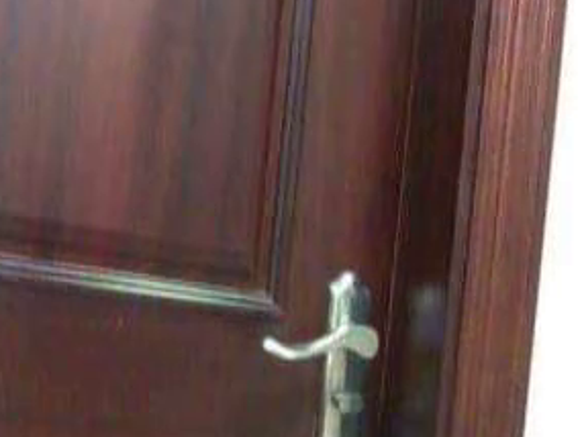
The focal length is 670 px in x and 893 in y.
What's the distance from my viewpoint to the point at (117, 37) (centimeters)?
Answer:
Roughly 57.9 cm.
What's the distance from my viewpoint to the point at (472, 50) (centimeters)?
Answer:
Roughly 60.3 cm.
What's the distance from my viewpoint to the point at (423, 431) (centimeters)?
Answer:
Roughly 59.3 cm.
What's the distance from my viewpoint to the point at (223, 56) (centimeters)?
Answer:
Roughly 61.4 cm.
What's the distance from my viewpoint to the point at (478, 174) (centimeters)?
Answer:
Roughly 58.4 cm.
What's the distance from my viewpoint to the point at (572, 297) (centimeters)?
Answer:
Roughly 62.9 cm.
